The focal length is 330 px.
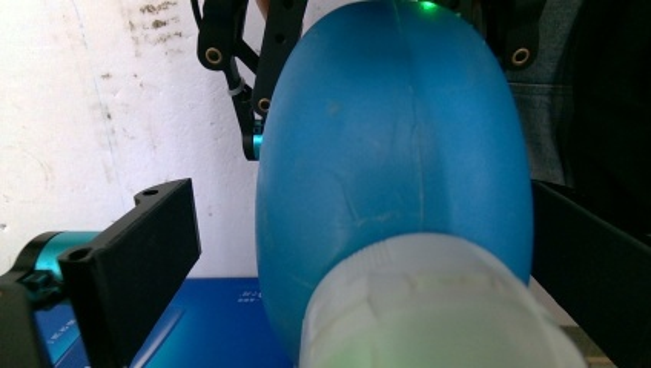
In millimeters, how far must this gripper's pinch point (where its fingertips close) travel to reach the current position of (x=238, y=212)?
202

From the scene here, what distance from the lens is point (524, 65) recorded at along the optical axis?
0.107 m

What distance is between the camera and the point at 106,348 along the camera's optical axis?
62 mm

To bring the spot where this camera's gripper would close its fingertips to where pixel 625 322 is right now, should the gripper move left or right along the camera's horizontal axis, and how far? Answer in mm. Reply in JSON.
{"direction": "right", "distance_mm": 49}

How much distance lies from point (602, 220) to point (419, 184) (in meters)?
0.048

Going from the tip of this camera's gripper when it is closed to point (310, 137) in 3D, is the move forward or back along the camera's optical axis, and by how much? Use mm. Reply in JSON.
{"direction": "back", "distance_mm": 58}

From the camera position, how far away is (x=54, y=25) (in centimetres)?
25.3

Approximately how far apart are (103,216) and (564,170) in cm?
44.0

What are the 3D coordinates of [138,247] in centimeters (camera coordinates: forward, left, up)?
(7.2, 4.0, -1.4)

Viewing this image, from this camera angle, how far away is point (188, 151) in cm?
28.0

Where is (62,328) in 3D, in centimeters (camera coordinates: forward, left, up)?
(24.4, 19.4, -10.7)

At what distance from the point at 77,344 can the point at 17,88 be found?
206 millimetres

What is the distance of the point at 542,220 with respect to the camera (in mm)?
87

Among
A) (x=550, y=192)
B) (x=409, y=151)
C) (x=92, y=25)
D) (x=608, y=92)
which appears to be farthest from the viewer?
(x=608, y=92)

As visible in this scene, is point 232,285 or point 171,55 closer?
point 171,55

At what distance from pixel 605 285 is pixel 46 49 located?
0.357 m

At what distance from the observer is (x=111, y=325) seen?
6.2cm

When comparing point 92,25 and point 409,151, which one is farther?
point 92,25

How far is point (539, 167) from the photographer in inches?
13.35

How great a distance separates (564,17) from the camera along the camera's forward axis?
29.9 cm

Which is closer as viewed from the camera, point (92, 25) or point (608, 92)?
point (92, 25)

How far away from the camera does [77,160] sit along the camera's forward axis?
0.282 meters

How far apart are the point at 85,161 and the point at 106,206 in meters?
0.042

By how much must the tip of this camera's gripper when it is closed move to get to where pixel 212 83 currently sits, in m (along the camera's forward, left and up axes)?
(0.152, 0.100, 0.088)

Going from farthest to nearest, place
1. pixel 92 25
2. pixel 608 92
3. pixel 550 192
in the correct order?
pixel 608 92
pixel 92 25
pixel 550 192

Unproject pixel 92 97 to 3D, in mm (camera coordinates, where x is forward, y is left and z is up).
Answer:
(268, 189, 70)

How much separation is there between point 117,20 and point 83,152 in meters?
0.112
